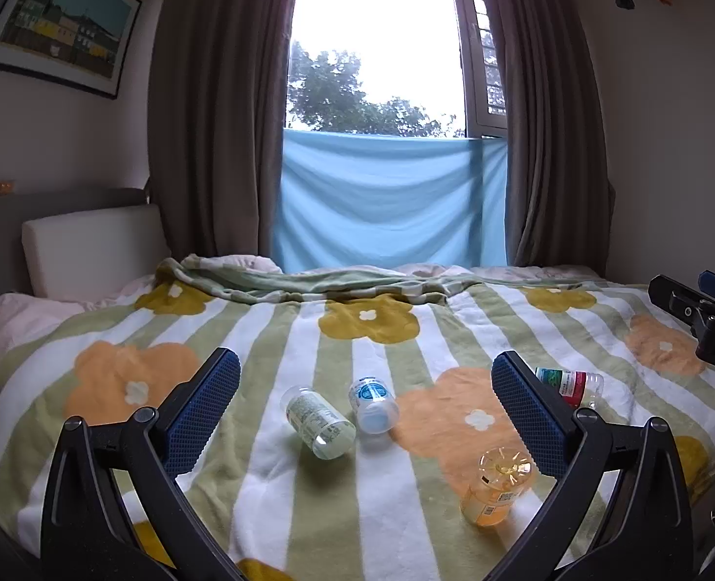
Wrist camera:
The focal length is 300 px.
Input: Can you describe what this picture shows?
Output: A two-fingered gripper reaches over a bed with a striped, flowery cover, where four clear or tinted plastic containers lie in front of a curtained window.
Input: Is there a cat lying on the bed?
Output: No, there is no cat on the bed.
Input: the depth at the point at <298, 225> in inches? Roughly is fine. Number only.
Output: 51
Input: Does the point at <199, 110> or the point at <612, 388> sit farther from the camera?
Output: point at <199, 110>
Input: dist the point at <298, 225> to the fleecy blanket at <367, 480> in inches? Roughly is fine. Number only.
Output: 45
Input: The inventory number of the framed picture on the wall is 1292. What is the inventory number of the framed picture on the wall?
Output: It is 1292.
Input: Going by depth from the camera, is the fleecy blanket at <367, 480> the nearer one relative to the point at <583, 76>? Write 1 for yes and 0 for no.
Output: 1
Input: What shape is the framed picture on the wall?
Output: The framed picture is rectangular.
